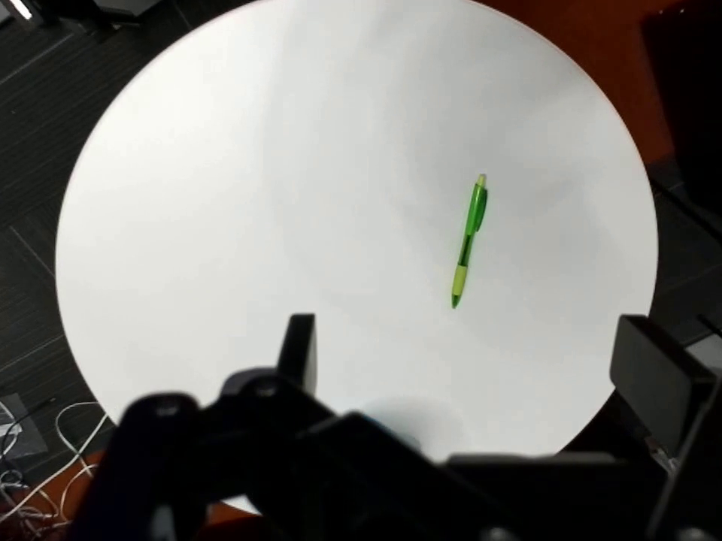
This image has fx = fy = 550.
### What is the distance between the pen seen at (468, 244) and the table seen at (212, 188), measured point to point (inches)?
The distance is about 9.6 inches.

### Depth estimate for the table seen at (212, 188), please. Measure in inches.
That's 19.7 inches.

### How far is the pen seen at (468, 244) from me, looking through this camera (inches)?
The depth is 20.9 inches.

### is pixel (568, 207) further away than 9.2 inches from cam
Yes

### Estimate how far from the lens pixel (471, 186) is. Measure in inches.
The depth is 20.2 inches.

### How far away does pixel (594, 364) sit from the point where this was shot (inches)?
Pixel (594, 364) sits about 24.2 inches away.

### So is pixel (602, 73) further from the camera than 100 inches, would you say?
No

